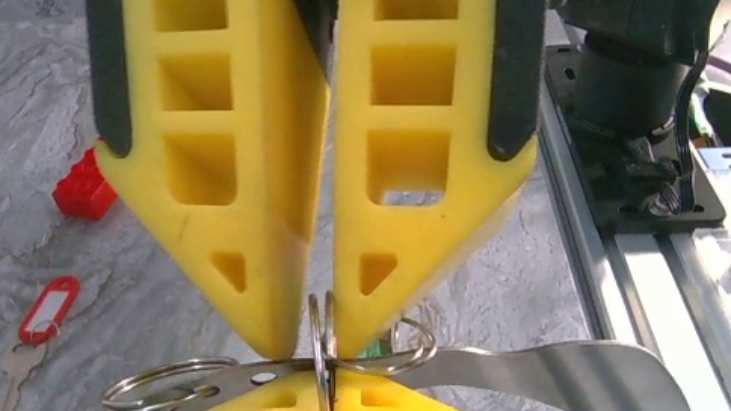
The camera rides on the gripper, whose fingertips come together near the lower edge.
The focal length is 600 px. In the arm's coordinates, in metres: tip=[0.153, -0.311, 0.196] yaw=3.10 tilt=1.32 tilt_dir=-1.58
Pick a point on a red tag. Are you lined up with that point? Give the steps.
Red tag: at (46, 316)
Where the gripper would land if lowered straight down: (323, 406)
Error right in the picture ≈ -0.182 m
Error up in the picture ≈ 0.162 m
Picture right, in the arm's axes = (cos(yaw), sin(yaw)) = (cos(3.10), sin(3.10)) = (-0.999, 0.042)
Picture up, in the arm's axes = (-sin(yaw), cos(yaw)) = (-0.042, -0.999)
Move = error right * picture right + error up * picture up = -0.182 * (-0.999, 0.042) + 0.162 * (-0.042, -0.999) = (0.175, -0.169) m
Target = tip + move = (0.153, -0.311) + (0.175, -0.169) = (0.328, -0.480) m
Length of the move = sqrt(0.175^2 + (-0.169)^2) = 0.243 m
Lined up (within 0.02 m)? 0.243 >= 0.02, so no
